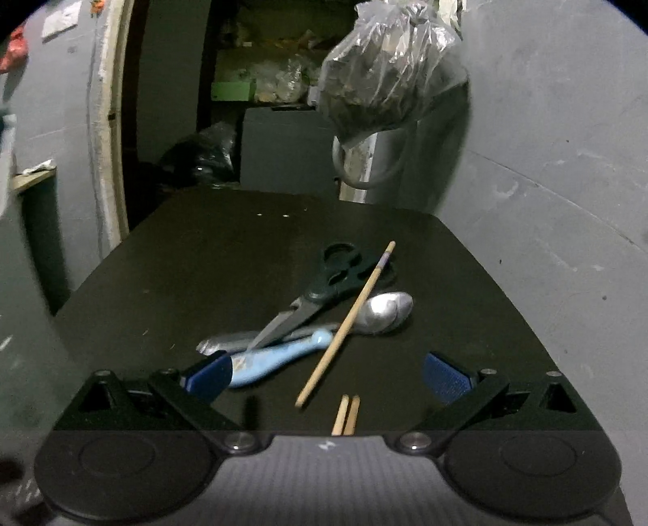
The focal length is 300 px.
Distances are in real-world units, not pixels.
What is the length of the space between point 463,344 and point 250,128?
3.501ft

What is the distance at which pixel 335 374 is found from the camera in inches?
8.14

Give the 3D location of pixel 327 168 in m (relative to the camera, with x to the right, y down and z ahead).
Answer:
(-0.007, -0.447, 1.112)

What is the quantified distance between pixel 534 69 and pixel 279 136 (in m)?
0.94

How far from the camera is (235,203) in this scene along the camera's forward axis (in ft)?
1.52

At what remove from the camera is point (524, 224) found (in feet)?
1.02

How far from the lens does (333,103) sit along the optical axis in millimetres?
409

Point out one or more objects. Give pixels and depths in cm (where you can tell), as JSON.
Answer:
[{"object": "light blue handled utensil", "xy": [276, 360], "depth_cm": 20.0}, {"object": "metal spoon", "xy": [385, 310], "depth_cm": 24.5}, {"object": "grey tiled wall", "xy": [567, 182], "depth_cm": 23.3}, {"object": "black table", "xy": [182, 263], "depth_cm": 29.6}, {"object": "wooden chopstick", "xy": [348, 324], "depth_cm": 23.7}, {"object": "clear plastic bag", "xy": [389, 69]}]

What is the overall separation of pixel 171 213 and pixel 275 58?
5.778 ft

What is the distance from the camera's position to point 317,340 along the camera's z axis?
0.22 m

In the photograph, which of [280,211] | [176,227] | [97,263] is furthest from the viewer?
[97,263]

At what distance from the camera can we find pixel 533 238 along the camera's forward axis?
29.3 cm

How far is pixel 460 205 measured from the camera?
466 millimetres

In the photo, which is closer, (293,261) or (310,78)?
(293,261)

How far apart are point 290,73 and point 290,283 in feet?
6.23

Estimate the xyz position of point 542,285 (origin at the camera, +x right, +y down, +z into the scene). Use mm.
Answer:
(238, 3, 276)

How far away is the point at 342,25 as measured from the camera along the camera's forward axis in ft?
4.59

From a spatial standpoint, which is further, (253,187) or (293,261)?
(253,187)
